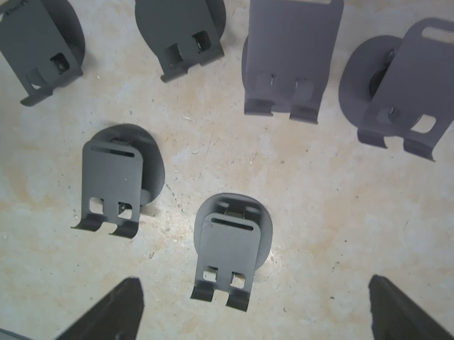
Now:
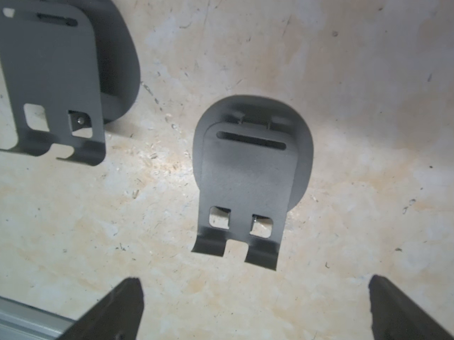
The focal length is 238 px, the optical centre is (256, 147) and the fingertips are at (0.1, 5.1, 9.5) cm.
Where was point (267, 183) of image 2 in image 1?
[242, 250]
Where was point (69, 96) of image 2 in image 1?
[120, 193]
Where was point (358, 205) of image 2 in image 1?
[303, 265]
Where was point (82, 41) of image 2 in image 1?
[134, 164]
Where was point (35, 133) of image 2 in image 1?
[93, 214]
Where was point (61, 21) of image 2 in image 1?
[125, 153]
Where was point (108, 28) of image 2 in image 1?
[148, 152]
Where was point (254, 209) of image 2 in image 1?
[233, 268]
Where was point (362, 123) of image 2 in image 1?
[301, 212]
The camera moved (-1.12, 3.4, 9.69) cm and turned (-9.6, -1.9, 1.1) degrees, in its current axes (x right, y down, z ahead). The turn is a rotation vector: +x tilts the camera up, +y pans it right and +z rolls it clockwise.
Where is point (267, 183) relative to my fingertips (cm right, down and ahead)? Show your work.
Same point in image 1: (242, 250)
Lens distortion: small, but non-square pixels can throw off triangulation
Depth by eye ≈ 14.9 cm
Right of the camera ≈ 0.7 cm
Down from the camera ≈ 2.1 cm
From the fingertips = (right, down, depth) - fingertips = (0.7, 2.1, 14.9) - (0.1, 5.1, 9.5) = (0.6, -3.0, 5.4) cm
Would closing now pinch that exact spot? no
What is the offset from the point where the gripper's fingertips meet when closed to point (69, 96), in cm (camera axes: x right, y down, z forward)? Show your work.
Same point in image 1: (120, 193)
Lens distortion: small
Without the rotation = (120, 193) rotated by (9.6, 1.9, -1.1) degrees = (133, 155)
Disparity in x = 133 - 69 = 64 px
Pixels from centre = 133 - 256 = -123 px
Depth = (focal length · move right - pixels from centre · move ahead) / disparity = (238 · (-1.12) - (-123) · 9.69) / 64 = (-266.56 - (-1191.87)) / 64 = 925.31 / 64 = 14.5 cm
Right of the camera ≈ -11.4 cm
Down from the camera ≈ -2.9 cm
From the fingertips = (right, down, depth) - fingertips = (-11.4, -2.9, 14.5) - (0.1, 5.1, 9.5) = (-11.5, -8.0, 5.0) cm
Would closing now pinch that exact spot? no
